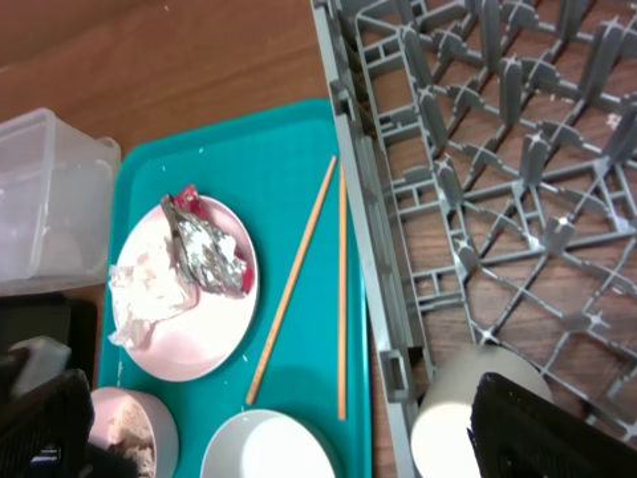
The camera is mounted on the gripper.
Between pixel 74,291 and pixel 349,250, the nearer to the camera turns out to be pixel 349,250.
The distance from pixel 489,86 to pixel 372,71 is 100mm.
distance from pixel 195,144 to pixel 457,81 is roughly 273mm
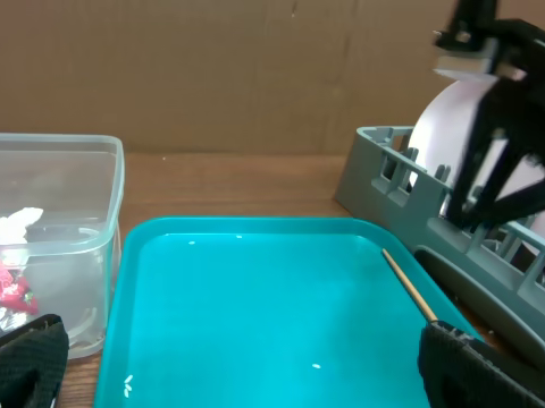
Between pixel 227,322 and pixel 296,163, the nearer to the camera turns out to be pixel 227,322.
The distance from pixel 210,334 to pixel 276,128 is 410mm.
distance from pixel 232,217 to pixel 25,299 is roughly 259mm
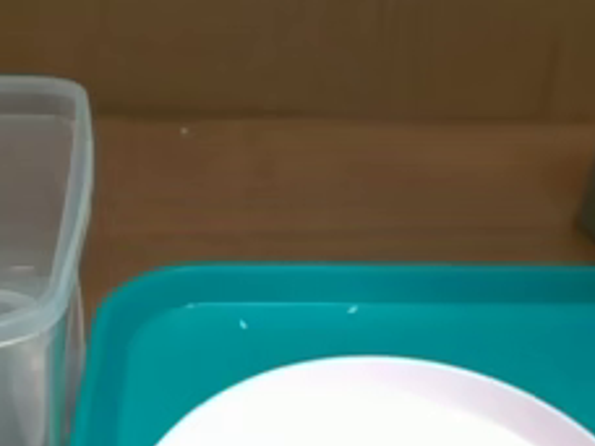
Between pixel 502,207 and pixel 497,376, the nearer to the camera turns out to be pixel 497,376.
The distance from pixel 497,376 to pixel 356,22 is 306mm.
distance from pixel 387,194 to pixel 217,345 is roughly 191mm
